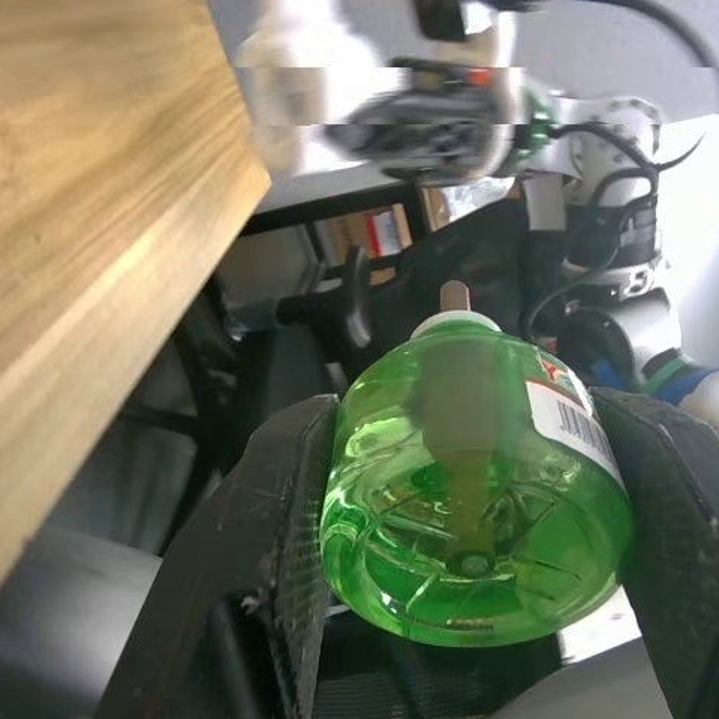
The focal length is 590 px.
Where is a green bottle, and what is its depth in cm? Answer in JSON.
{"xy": [477, 516], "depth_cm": 7.7}
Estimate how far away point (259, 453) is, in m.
0.077
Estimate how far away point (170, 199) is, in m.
0.355
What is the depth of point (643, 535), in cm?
7.6
